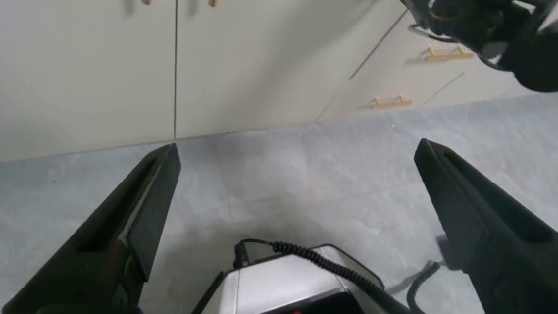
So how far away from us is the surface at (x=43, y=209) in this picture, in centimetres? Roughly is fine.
I'd say 72cm.
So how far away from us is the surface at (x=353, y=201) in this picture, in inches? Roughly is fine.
The surface at (x=353, y=201) sits about 40in away.
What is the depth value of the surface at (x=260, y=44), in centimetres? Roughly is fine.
I'd estimate 54cm.
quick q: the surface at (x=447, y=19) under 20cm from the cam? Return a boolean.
false
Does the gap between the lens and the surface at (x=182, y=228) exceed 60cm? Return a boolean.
true
